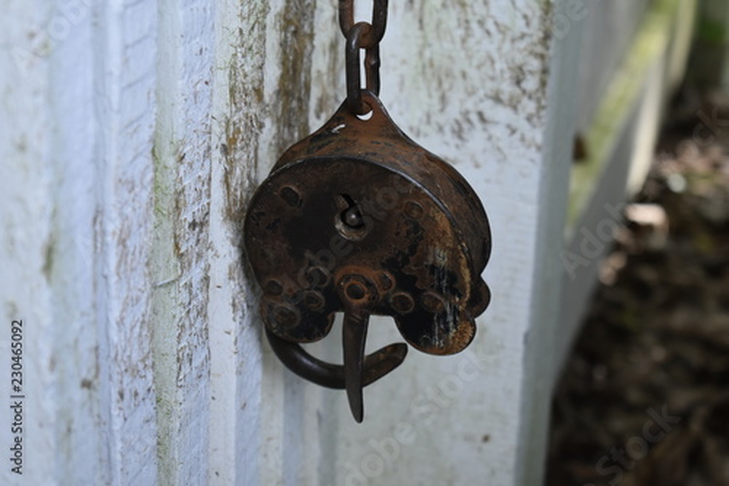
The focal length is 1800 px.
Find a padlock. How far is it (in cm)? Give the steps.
Location: (365, 248)
Opposite edges: (359, 421), (362, 91)
Span in the image = sqrt((362 - 359)**2 + (421 - 91)**2) = 330 px
Actual span ~ 12.9 cm
Distance from the camera = focal length * actual span / span in the image = 1800 * 12.9 / 330 = 70.4 cm
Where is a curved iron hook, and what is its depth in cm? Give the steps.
Location: (340, 371)
Opposite edges: (276, 355), (397, 367)
Span in the image = sqrt((397 - 276)**2 + (367 - 355)**2) = 122 px
Actual span ~ 5.1 cm
Distance from the camera = focal length * actual span / span in the image = 1800 * 5.1 / 122 = 75.2 cm
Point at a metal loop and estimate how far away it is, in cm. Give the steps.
Location: (356, 69)
Opposite edges: (360, 22), (360, 114)
Span in the image = 114 - 22 = 92 px
Actual span ~ 3.6 cm
Distance from the camera = focal length * actual span / span in the image = 1800 * 3.6 / 92 = 70.4 cm
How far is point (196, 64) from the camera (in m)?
0.69
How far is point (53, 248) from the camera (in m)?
0.63
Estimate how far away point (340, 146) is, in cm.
70.1
